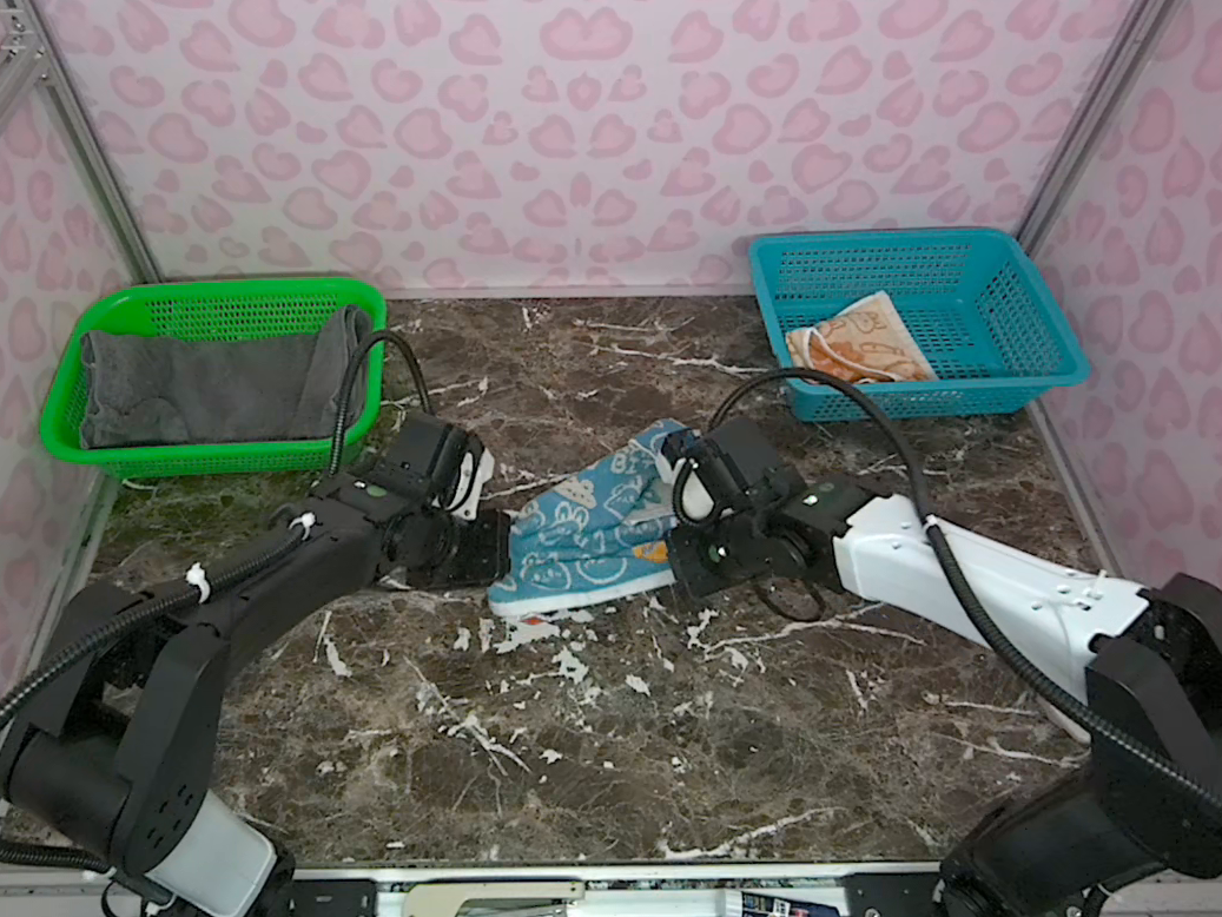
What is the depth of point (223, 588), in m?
0.516
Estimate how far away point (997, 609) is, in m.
0.515
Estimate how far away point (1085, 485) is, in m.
1.083
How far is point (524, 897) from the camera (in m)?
0.735
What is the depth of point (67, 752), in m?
0.458
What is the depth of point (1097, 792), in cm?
48.2
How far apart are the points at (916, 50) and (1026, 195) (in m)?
0.295
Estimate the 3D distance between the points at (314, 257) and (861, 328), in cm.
74.7
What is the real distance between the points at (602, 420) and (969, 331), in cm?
51.7
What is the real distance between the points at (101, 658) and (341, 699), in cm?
41.8
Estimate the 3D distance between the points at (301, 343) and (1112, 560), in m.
1.006
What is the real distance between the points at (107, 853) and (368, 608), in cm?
49.9
